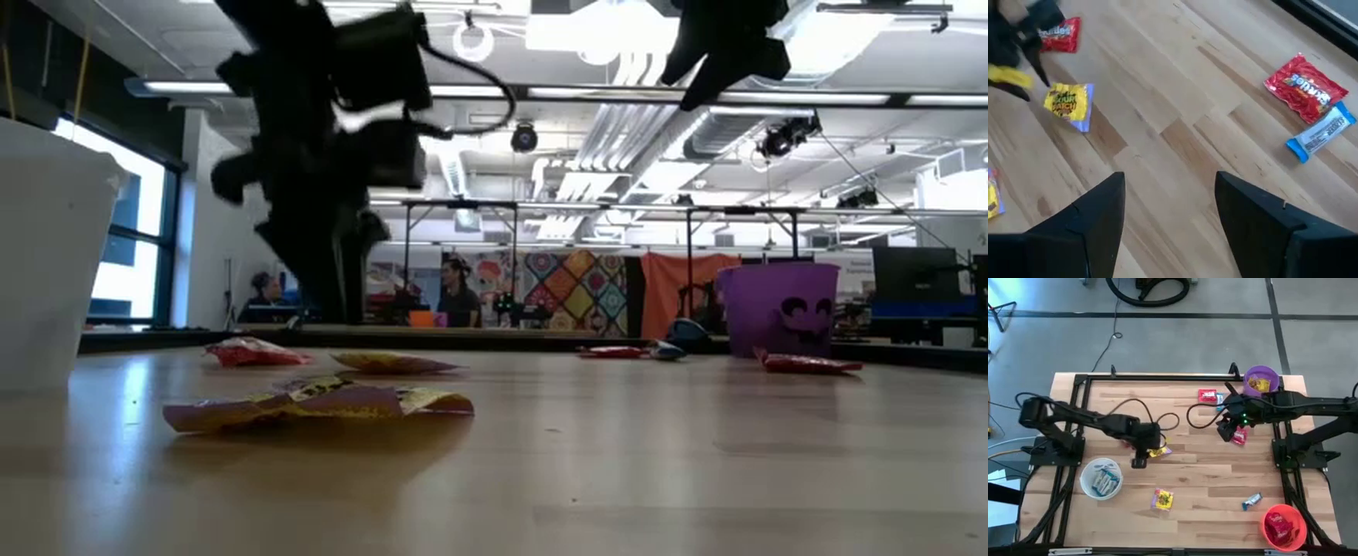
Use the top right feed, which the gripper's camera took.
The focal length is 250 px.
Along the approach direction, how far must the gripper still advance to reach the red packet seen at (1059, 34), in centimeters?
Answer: 36.9cm
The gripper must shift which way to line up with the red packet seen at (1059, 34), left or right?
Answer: left
